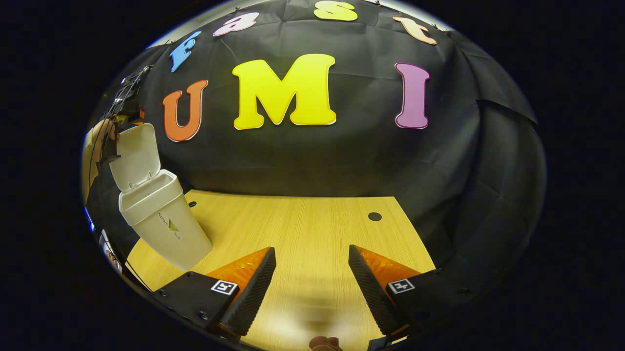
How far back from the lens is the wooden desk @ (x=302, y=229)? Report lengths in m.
Approximately 0.494 m
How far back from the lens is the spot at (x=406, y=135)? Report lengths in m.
Approximately 0.459 m
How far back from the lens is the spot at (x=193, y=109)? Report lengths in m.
Approximately 0.439 m
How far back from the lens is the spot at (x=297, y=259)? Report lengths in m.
Approximately 0.380 m
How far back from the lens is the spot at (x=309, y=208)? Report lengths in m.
Approximately 0.598 m
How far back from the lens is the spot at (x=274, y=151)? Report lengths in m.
Approximately 0.529 m
